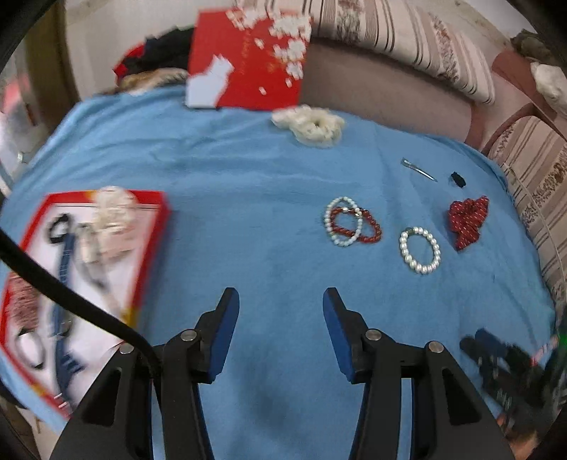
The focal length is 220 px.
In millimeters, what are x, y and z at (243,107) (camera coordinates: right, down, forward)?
(-77, -259, 377)

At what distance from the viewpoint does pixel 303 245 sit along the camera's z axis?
0.227 meters

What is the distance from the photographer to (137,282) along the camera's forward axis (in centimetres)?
15.8

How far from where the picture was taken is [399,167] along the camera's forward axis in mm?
328

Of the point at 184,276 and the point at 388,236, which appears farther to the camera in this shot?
the point at 388,236

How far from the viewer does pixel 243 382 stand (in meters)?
0.145

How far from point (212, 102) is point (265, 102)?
0.110m

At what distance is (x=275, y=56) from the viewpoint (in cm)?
30.9

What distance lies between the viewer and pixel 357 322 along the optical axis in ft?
0.271

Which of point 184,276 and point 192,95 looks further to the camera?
point 192,95

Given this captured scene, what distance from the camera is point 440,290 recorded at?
0.693 feet

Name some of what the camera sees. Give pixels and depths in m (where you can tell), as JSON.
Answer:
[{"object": "red gift box", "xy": [248, 57], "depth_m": 0.308}, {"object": "red dotted scrunchie", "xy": [468, 219], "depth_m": 0.235}, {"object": "pearl bracelet", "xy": [420, 249]}, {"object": "red-rimmed white tray", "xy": [152, 244], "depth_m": 0.189}, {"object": "metal hair clip", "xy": [418, 170], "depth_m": 0.335}, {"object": "white scrunchie", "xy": [308, 124], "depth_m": 0.317}]

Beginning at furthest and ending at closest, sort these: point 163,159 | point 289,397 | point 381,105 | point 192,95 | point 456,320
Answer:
point 381,105 > point 192,95 > point 163,159 > point 456,320 > point 289,397

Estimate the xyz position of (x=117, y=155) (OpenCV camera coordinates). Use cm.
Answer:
(-27.8, -13.6, 27.2)

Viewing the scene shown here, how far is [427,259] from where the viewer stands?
234 mm

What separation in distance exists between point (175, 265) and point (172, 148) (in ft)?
0.660

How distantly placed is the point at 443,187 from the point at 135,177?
51.9cm

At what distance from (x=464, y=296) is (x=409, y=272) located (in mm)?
102
